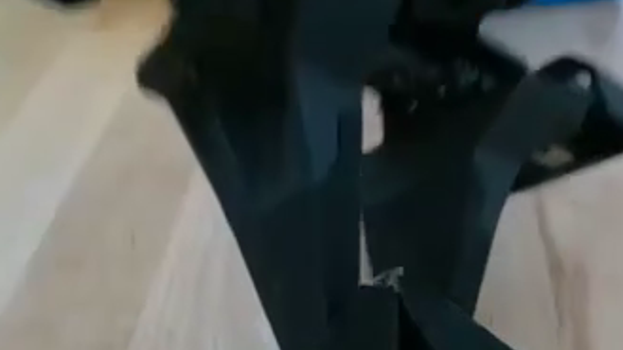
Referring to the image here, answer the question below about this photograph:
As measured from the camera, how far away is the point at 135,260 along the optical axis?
0.226m

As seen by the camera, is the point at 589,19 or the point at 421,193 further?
the point at 589,19

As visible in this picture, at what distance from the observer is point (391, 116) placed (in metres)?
0.167

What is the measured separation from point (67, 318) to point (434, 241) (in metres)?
0.136

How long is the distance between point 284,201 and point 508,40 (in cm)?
26.1

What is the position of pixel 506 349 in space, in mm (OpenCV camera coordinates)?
(24, 22, 74)

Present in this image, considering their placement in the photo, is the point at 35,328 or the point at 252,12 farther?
the point at 35,328

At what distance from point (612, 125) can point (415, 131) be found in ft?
0.180

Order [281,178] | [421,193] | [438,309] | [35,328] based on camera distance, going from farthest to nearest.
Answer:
[35,328] → [421,193] → [281,178] → [438,309]

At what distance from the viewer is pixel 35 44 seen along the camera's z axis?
1.116 ft

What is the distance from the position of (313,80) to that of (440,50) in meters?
0.050

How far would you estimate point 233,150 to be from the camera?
12.5 cm

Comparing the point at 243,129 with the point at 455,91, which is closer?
the point at 243,129

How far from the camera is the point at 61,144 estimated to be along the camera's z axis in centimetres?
27.7

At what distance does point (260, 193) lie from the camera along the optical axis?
11.8cm

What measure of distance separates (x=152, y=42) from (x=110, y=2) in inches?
2.24

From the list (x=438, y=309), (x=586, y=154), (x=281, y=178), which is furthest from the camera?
(x=586, y=154)

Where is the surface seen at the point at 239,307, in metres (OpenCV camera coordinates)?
(-0.024, 0.045, 0.209)

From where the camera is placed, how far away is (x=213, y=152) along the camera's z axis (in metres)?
0.131

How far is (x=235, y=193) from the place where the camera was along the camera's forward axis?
0.123m

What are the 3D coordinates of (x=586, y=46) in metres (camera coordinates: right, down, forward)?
(0.148, -0.070, 0.327)

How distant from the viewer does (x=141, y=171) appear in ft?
0.857

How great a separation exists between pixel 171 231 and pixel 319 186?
139 mm
